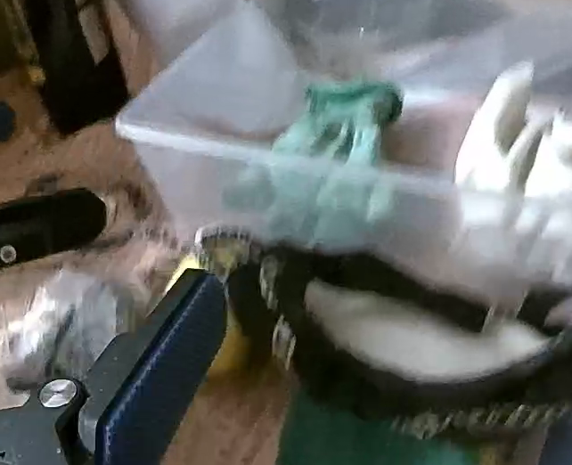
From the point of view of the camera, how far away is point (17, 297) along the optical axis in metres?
0.28

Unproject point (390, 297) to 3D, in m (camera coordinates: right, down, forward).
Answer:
(0.032, 0.021, 0.169)

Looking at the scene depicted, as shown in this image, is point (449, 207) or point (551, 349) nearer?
point (551, 349)

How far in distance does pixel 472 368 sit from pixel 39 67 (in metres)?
0.37

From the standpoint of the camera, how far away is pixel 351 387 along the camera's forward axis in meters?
0.14

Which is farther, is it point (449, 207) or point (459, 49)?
point (459, 49)

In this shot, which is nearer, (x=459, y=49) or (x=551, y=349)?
(x=551, y=349)

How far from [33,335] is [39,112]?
0.810 feet

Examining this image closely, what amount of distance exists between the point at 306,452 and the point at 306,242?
10.5 cm

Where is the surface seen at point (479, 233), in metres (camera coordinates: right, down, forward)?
(0.068, 0.001, 0.187)

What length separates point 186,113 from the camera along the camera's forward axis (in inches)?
11.10

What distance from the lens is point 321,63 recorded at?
0.37 meters

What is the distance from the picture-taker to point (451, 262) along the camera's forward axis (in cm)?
20.9

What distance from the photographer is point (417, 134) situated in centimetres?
31.2

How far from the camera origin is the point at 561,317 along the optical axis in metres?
0.15

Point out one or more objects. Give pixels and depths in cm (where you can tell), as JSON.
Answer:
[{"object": "green cloth", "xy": [345, 121], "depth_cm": 28.5}, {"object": "clear plastic box", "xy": [291, 139]}]

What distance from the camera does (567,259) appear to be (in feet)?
0.58

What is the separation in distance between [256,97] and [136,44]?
0.09 meters
